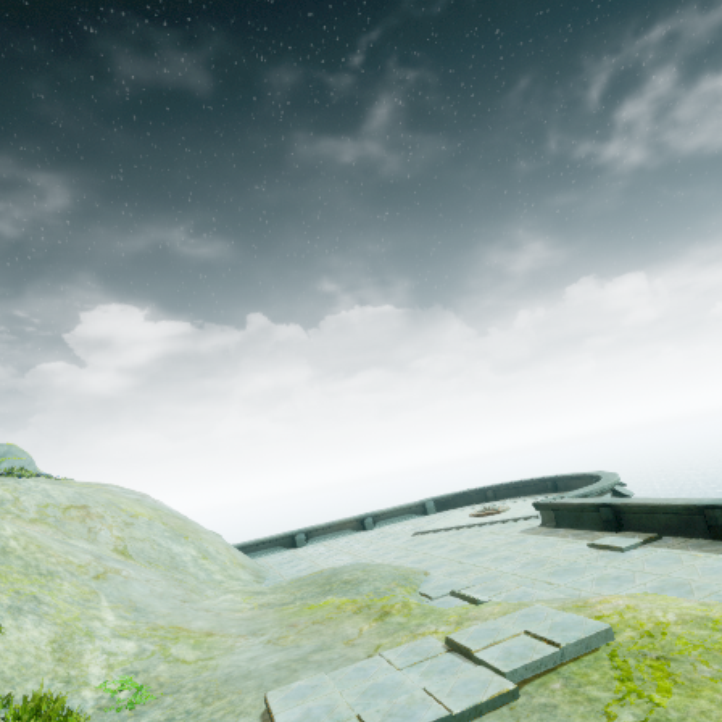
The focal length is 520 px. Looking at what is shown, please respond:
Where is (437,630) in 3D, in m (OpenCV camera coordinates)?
(1.27, 4.29, 8.18)

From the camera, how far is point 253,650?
942 cm

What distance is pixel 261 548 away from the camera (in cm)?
2669

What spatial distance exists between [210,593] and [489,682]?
32.1 feet

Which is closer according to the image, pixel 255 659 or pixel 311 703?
pixel 311 703

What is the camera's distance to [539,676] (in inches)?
231

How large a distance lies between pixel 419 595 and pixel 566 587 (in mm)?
3450

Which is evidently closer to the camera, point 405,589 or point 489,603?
point 489,603

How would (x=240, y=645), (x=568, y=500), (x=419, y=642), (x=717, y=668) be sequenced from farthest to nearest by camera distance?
(x=568, y=500) > (x=240, y=645) > (x=419, y=642) > (x=717, y=668)

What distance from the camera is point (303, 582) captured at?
15.5 metres

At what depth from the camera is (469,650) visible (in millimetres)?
6534

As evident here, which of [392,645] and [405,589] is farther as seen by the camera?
[405,589]

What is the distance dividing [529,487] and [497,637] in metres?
23.5

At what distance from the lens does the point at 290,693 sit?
6755 mm

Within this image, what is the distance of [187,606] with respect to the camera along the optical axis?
12.5 m

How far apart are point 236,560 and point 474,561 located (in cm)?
972

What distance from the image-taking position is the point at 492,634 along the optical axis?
6.86 metres

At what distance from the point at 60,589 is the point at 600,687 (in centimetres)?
1038

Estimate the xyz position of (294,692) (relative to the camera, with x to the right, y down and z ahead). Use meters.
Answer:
(-0.79, 4.22, 6.78)

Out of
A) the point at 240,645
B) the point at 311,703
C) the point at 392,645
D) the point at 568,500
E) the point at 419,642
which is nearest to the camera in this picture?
the point at 311,703

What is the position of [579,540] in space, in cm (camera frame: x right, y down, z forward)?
(656, 540, 1482)

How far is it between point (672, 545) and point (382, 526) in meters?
18.2

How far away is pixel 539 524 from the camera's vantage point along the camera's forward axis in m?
18.9
